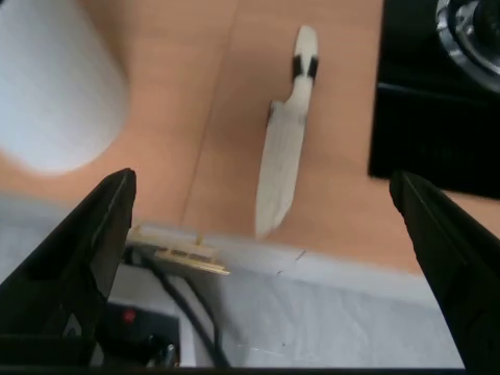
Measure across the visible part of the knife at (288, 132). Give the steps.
Actual size: about 4.4 cm
Edges: (267, 129), (304, 135)
Apparent size = sqrt((304 - 267)^2 + (135 - 129)^2) = 37 px
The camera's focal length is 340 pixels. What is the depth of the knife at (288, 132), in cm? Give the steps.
Distance = focal length * actual size / apparent size = 340 * 4.4 / 37 = 40.4 cm
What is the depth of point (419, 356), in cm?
109.4
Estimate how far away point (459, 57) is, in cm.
43.2
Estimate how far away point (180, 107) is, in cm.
41.6
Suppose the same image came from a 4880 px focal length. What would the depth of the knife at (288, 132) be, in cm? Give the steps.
Distance = focal length * actual size / apparent size = 4880 * 4.4 / 37 = 580.3 cm
